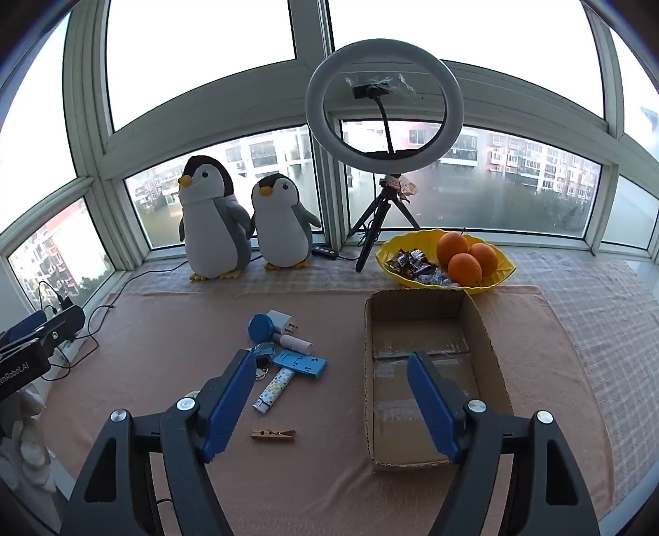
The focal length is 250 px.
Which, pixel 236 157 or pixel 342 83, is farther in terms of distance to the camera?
pixel 236 157

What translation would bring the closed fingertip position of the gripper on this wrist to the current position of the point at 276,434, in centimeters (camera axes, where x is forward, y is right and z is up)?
(14.9, -6.7, -15.1)

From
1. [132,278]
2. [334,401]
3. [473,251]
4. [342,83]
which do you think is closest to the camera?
[334,401]

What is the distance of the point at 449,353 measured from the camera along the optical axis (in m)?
0.347

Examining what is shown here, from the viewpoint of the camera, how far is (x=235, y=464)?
251 mm

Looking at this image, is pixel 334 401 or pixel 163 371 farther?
pixel 163 371

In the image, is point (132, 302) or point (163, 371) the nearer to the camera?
point (163, 371)

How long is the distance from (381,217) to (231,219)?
33.3 cm

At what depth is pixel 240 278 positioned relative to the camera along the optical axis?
57.5cm

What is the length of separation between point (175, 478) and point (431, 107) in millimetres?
566

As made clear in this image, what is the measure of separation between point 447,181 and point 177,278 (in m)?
0.752

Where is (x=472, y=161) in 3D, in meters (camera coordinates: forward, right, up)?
(0.490, 0.351, 0.309)

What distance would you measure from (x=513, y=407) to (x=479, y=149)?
0.558 m

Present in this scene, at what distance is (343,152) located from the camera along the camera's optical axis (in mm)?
399

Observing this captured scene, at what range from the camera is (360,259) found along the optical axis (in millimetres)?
538

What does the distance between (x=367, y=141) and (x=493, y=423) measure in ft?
1.877

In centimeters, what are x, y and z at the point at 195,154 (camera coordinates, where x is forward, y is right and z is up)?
(53.2, -35.1, 35.0)

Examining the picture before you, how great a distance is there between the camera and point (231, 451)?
267 mm

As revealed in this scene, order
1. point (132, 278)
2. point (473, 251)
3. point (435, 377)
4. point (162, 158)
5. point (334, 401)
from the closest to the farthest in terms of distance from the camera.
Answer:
point (435, 377) → point (334, 401) → point (473, 251) → point (162, 158) → point (132, 278)

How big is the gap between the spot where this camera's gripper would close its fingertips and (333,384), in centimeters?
23.6

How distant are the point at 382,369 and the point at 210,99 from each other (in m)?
0.620

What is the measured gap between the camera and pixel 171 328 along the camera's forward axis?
18.02 inches

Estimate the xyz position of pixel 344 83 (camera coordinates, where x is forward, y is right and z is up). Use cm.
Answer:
(35.6, 3.0, 37.9)

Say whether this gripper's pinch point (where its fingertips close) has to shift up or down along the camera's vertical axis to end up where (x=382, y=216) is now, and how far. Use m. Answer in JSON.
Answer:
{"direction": "up", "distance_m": 0.180}

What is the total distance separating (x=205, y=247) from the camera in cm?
53.9

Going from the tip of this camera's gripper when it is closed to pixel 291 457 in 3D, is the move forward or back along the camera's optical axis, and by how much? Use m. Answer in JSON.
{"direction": "forward", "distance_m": 0.133}

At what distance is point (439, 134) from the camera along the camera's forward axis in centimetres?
34.0
